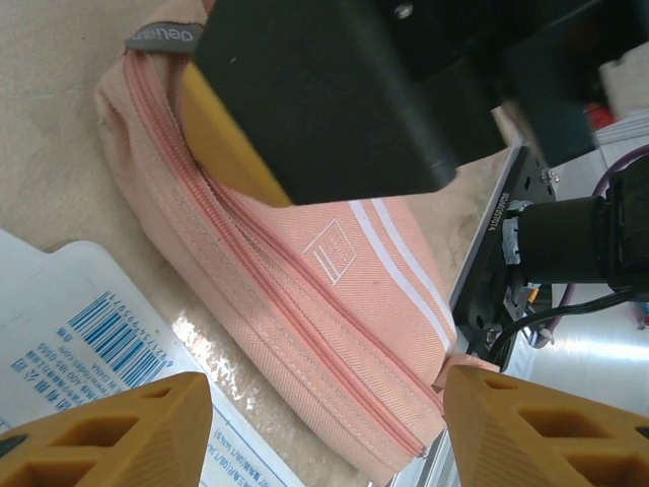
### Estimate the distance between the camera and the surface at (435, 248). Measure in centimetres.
25.4

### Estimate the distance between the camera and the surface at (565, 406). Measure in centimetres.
6.9

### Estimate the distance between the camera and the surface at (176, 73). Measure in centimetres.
12.0

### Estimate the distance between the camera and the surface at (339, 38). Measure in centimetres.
6.6

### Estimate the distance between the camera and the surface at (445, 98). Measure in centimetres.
7.2

